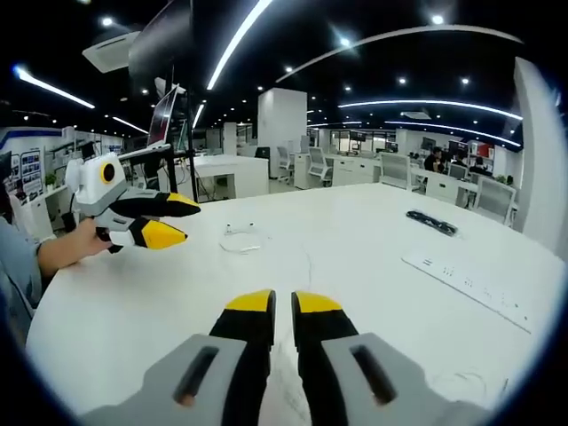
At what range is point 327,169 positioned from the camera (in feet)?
9.81

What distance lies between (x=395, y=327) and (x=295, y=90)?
18.310 feet

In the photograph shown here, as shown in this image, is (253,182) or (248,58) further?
(248,58)

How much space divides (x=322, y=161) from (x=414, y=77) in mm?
2927

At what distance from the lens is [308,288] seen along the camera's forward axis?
0.661ft

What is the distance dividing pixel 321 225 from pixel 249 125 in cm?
566.6

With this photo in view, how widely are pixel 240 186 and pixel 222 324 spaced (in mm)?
2068

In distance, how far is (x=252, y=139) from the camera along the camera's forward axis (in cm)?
526.9

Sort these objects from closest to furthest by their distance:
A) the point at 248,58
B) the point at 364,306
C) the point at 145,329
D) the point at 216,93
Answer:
the point at 145,329
the point at 364,306
the point at 248,58
the point at 216,93

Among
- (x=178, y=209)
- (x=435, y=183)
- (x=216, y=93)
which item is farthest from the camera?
(x=216, y=93)

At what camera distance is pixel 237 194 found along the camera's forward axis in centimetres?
207.8

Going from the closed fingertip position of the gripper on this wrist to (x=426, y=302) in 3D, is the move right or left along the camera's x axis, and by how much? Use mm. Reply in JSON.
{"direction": "right", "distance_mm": 159}

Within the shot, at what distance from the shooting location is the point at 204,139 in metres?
4.96

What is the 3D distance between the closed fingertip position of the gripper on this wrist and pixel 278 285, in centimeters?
8.7

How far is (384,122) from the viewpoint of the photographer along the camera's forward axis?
4.80m

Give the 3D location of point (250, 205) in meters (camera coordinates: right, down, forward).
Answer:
(-0.087, -0.014, 0.498)

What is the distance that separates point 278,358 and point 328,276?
0.13 metres

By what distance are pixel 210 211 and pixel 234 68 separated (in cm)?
436.5

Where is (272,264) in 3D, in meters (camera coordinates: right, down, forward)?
(-0.014, 0.074, 0.247)

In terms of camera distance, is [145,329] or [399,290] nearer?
[145,329]

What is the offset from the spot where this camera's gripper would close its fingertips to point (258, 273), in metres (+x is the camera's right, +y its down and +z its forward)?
(-0.042, 0.025, 0.099)

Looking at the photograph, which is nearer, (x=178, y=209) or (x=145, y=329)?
(x=145, y=329)

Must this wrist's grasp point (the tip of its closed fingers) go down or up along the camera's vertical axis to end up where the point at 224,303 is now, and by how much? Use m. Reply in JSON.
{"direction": "down", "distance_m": 0.043}

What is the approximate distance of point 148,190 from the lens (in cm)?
22.5

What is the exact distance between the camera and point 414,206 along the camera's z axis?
511 millimetres

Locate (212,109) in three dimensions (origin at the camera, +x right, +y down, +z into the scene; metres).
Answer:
(-2.166, -3.103, 4.857)

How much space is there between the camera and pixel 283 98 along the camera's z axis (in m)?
4.32
